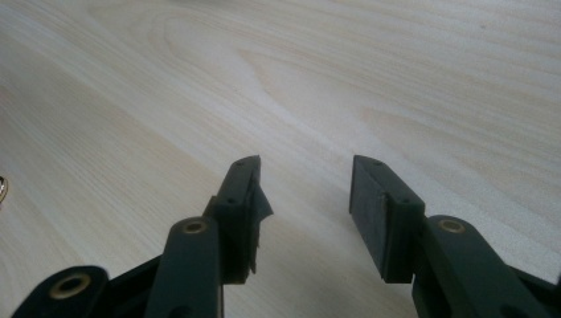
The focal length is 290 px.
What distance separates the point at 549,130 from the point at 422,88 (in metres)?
0.052

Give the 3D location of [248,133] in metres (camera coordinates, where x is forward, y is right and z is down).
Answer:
(0.156, -0.017, -0.014)

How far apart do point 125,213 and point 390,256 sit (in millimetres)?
144

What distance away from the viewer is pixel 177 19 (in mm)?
202

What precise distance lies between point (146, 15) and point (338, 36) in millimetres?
148

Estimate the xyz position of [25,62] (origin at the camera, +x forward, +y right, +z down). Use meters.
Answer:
(0.235, -0.209, -0.079)

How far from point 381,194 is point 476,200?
0.066 meters

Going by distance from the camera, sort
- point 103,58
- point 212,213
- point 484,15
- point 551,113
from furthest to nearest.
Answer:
point 103,58
point 484,15
point 551,113
point 212,213

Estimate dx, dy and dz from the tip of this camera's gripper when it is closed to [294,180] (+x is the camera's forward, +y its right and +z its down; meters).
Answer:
(0.027, -0.002, 0.004)

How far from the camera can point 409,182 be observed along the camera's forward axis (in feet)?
0.410

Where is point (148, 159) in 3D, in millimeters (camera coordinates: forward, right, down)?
(168, -77, 0)

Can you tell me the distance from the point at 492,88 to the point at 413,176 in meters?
0.055

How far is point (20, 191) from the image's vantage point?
7.41 inches

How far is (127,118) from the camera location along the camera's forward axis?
0.184 m

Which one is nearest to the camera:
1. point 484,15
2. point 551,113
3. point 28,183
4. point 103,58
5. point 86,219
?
point 551,113

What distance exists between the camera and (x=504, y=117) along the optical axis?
12.3 cm

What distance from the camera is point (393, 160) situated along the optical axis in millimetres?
130

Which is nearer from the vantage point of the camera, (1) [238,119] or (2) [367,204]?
(2) [367,204]

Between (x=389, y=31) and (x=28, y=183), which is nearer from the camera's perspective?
(x=389, y=31)

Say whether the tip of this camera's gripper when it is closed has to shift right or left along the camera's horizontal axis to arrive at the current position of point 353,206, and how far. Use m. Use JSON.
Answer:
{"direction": "right", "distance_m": 0.022}

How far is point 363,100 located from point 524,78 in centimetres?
6.9

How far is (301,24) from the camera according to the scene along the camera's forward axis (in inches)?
6.72

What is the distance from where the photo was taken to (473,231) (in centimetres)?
6.6

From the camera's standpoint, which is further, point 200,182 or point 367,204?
point 200,182

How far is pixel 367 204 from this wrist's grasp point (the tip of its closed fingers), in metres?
0.031

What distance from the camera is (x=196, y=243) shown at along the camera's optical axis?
6.3 centimetres

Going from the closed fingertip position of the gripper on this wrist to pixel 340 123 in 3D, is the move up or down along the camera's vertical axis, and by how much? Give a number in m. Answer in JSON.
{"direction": "up", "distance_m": 0.024}
